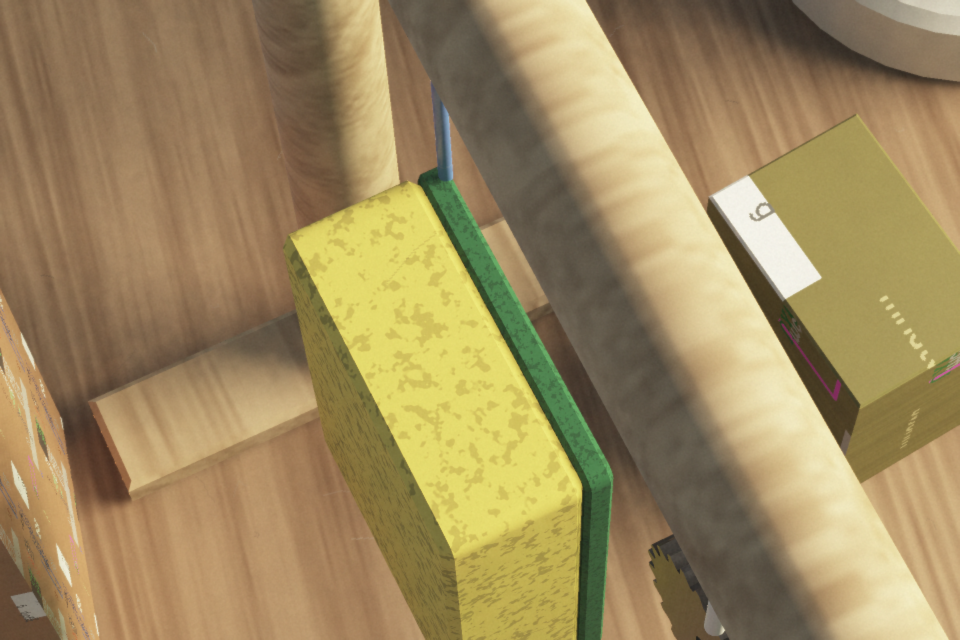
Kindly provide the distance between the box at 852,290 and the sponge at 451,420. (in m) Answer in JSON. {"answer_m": 0.22}
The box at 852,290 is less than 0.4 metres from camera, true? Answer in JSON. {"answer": false}
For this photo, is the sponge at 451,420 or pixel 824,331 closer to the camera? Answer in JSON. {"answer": "sponge at 451,420"}
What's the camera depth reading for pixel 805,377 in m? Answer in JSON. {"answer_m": 0.71}
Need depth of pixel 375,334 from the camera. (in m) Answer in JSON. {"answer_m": 0.51}
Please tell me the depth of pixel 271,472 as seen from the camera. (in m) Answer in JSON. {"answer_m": 0.75}
